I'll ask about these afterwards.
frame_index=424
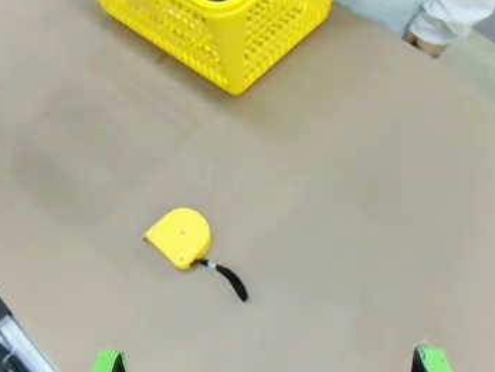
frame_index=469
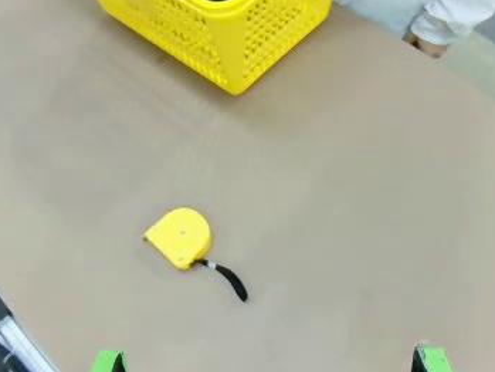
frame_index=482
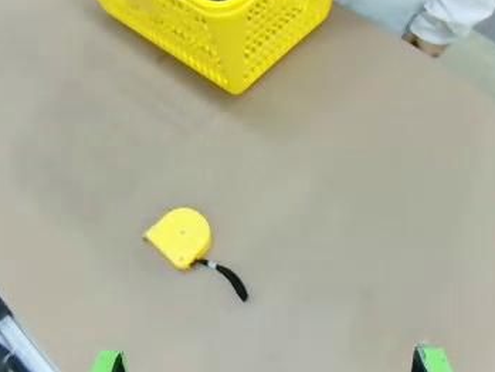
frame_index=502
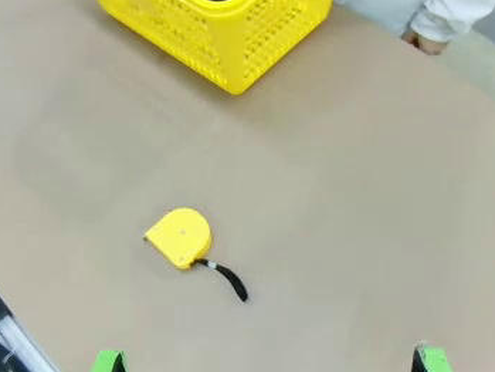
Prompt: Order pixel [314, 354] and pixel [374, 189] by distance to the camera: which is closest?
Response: pixel [314, 354]

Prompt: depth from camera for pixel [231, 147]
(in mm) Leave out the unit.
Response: 607

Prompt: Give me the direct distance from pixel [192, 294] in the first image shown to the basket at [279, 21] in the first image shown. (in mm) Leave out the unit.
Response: 319

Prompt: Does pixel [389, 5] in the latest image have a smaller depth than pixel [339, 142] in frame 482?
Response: no

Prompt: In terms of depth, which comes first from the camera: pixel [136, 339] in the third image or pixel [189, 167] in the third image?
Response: pixel [136, 339] in the third image

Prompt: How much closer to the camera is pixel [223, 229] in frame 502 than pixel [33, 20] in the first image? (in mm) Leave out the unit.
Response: 188

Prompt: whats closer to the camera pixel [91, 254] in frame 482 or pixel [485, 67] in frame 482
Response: pixel [91, 254] in frame 482

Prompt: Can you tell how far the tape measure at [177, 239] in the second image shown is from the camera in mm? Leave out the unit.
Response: 534

